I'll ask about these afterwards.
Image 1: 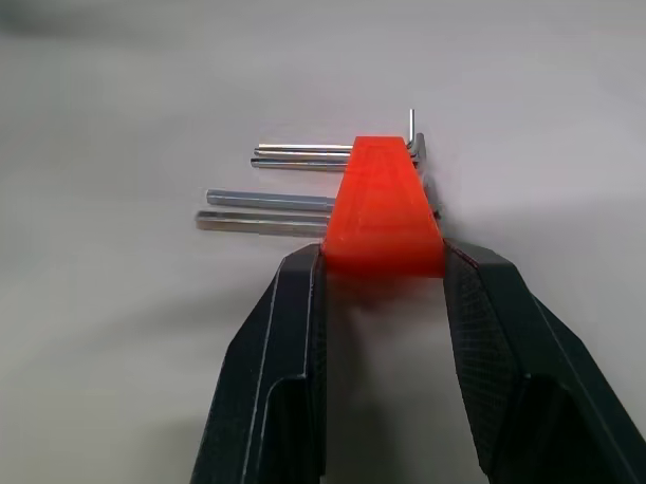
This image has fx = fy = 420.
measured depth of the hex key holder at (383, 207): 11 centimetres
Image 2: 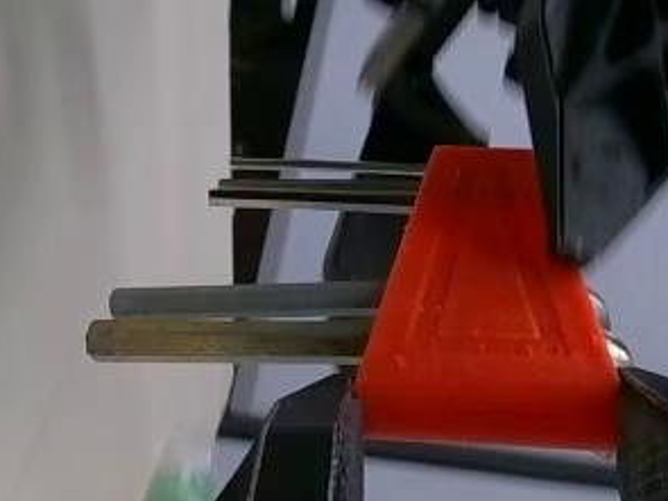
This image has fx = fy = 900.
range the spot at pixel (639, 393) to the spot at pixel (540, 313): 2 centimetres
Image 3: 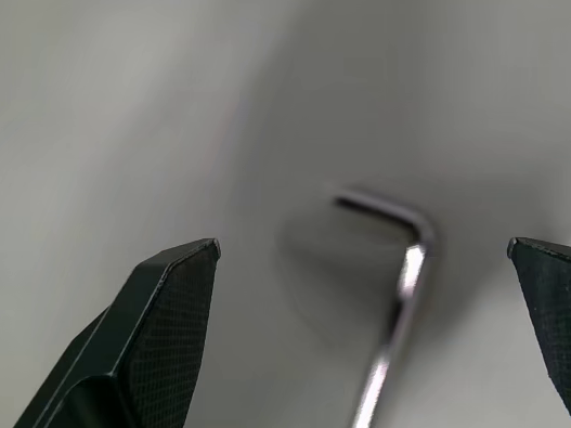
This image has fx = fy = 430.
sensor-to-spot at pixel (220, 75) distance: 12 centimetres
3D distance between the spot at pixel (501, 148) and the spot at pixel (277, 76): 6 centimetres
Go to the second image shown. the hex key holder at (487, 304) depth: 10 centimetres
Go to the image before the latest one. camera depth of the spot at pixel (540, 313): 10 centimetres
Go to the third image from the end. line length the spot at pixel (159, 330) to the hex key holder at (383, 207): 6 centimetres
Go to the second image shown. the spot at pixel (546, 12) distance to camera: 11 centimetres
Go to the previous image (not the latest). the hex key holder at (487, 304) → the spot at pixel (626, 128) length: 3 centimetres
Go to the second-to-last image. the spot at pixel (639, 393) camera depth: 8 centimetres
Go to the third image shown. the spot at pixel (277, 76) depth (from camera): 12 centimetres
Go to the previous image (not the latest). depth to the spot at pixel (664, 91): 11 centimetres
